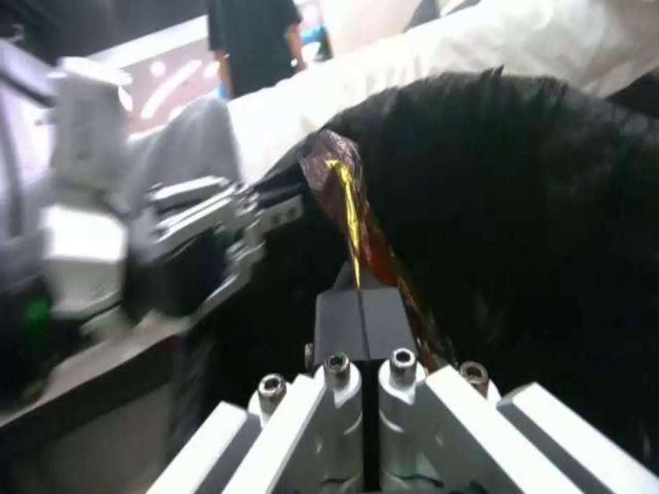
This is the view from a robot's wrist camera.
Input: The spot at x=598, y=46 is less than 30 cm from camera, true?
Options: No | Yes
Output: No
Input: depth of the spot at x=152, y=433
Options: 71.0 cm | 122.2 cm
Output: 71.0 cm
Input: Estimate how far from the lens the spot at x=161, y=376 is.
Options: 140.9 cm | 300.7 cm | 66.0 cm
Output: 66.0 cm
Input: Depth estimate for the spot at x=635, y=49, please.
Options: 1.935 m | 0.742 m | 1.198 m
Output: 0.742 m
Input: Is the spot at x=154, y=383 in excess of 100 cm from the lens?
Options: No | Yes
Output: No
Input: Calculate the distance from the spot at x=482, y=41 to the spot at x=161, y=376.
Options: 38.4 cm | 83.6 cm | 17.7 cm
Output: 83.6 cm
